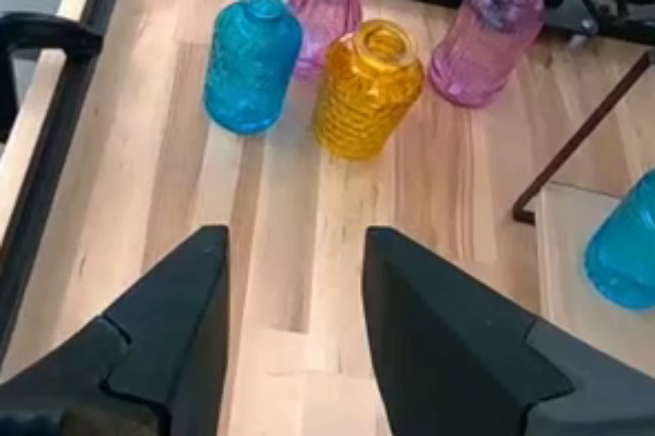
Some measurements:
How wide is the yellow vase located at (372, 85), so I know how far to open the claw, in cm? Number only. 6.5
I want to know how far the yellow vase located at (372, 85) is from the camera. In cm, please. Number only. 48.7
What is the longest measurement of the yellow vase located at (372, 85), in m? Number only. 0.105
